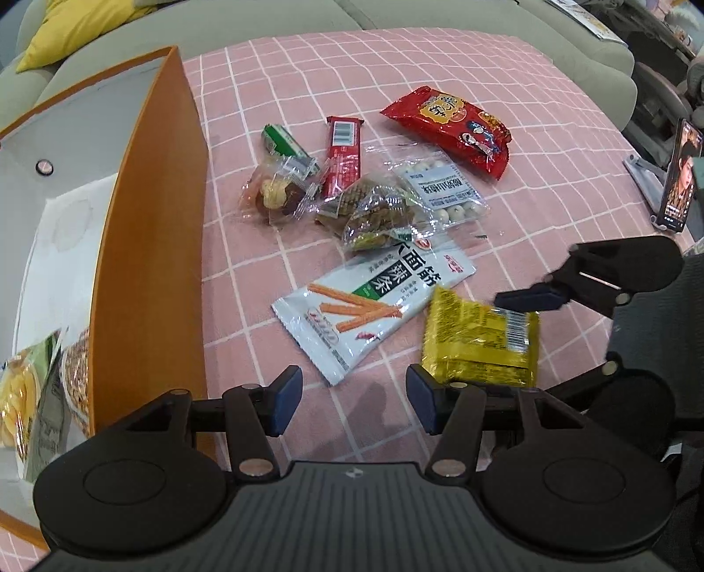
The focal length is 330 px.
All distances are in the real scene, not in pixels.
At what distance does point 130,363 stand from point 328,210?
0.158 m

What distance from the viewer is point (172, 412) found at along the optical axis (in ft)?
0.276

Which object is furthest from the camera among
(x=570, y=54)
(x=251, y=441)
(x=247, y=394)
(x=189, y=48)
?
(x=570, y=54)

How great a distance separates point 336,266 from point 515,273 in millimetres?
139

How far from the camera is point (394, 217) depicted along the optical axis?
19.4 cm

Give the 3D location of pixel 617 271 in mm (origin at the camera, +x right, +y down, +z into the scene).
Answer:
(141, -13, 134)

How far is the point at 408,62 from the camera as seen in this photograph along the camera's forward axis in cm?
35.3

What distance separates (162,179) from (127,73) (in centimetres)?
12.4

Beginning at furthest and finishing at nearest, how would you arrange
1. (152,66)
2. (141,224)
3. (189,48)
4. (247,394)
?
1. (189,48)
2. (152,66)
3. (141,224)
4. (247,394)

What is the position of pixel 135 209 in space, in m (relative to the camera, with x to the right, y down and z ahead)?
(-0.096, -0.038, 0.118)

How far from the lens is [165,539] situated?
0.034 m

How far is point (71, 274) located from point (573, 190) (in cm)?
49.4

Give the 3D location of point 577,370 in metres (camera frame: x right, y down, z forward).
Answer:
(0.173, 0.058, 0.207)

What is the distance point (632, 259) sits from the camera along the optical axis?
12.9 centimetres

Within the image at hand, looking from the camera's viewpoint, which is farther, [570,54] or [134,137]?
[570,54]

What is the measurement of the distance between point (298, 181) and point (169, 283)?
0.109 m

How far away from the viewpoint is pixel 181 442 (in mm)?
64

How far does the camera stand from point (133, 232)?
4.56 inches

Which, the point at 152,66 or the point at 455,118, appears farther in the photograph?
the point at 455,118

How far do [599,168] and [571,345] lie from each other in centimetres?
26.7

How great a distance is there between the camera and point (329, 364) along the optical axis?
192mm

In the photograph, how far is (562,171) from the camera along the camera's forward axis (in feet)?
0.967
